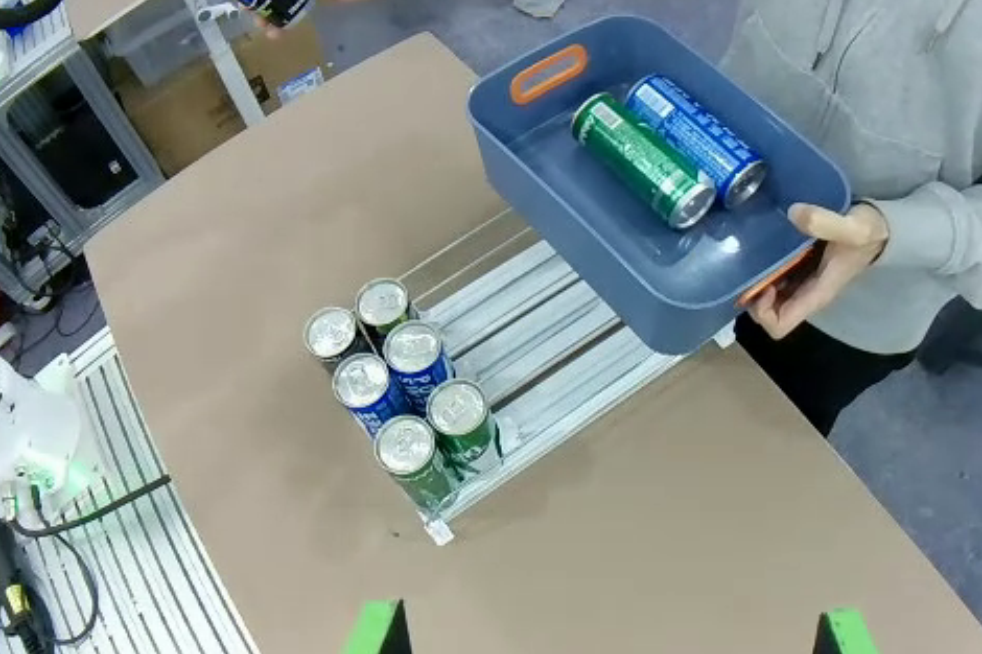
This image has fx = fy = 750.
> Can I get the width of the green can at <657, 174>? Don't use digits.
Five centimetres.
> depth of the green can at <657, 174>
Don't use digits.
Fifty-nine centimetres.
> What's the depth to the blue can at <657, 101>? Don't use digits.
Sixty-one centimetres.
